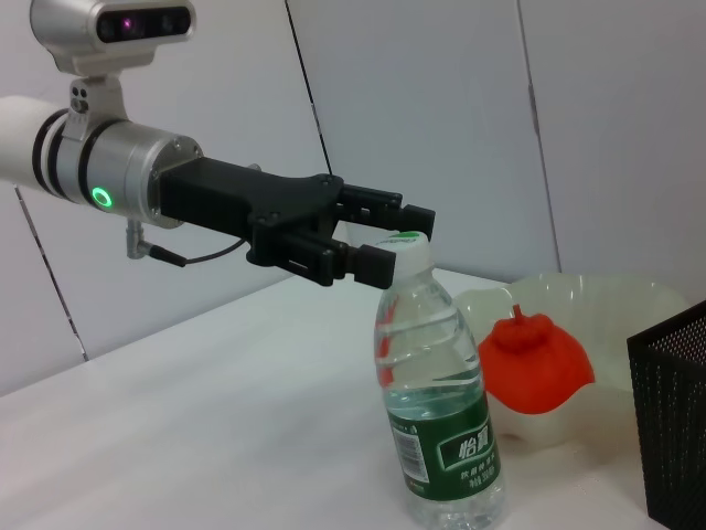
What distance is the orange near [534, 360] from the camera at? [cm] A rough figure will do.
47 centimeters
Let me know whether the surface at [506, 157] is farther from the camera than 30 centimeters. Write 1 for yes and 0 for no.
1
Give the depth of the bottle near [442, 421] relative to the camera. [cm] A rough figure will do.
37 centimeters
